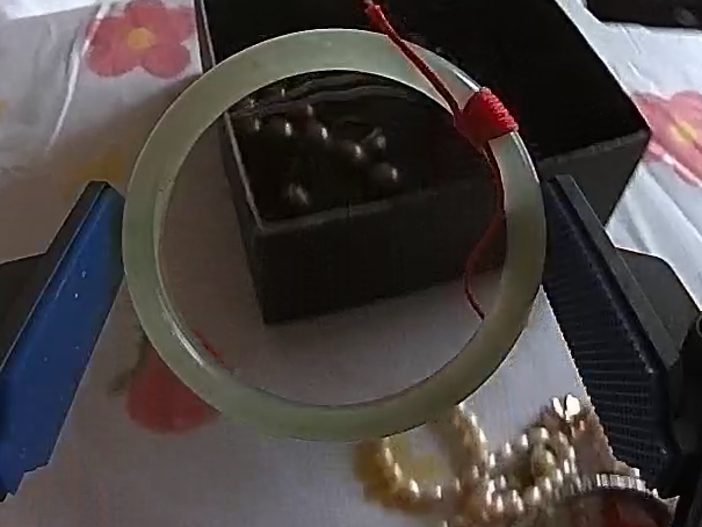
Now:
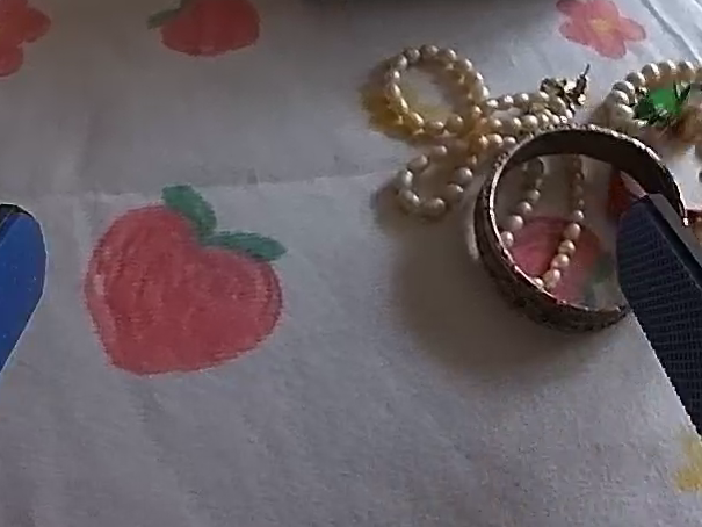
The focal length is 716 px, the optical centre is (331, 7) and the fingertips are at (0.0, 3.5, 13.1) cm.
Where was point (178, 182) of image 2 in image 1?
out of view
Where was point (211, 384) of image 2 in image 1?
out of view
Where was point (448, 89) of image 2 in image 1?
[443, 442]
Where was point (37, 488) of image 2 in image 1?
out of view
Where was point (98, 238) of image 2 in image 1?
out of view
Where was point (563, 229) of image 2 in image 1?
out of view
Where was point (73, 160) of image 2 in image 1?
out of view
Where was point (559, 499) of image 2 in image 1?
out of view
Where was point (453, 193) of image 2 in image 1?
out of view
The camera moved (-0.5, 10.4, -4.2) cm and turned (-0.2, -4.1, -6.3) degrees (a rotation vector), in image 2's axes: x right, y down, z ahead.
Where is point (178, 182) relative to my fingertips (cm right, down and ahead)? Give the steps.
Match in image 1: out of view, so can't triangulate
Depth ≈ 18.7 cm
Right of the camera ≈ -4.2 cm
Down from the camera ≈ 4.8 cm
Offset = (right, down, depth) − fingertips = (-4.2, 4.8, 18.7) − (0.0, 3.5, 13.1) = (-4.2, 1.3, 5.6) cm
Would closing now pinch that exact spot? no
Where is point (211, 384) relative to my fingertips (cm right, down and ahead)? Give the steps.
Match in image 1: out of view, so can't triangulate
Depth ≈ 14.3 cm
Right of the camera ≈ -2.7 cm
Down from the camera ≈ 8.5 cm
Offset = (right, down, depth) − fingertips = (-2.7, 8.5, 14.3) − (0.0, 3.5, 13.1) = (-2.7, 5.0, 1.2) cm
Would closing now pinch that exact spot? no
